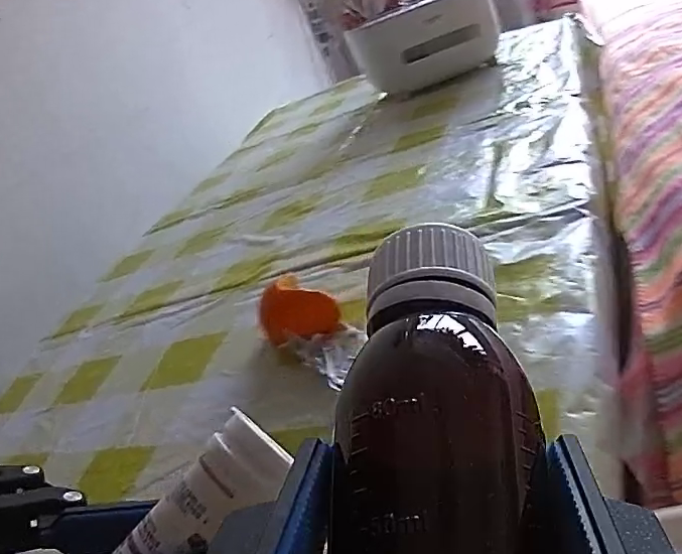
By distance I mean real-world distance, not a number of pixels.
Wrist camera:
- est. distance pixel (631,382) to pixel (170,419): 10.2 in
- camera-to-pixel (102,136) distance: 39.1 in
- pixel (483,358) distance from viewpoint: 4.3 in
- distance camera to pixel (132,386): 16.1 in
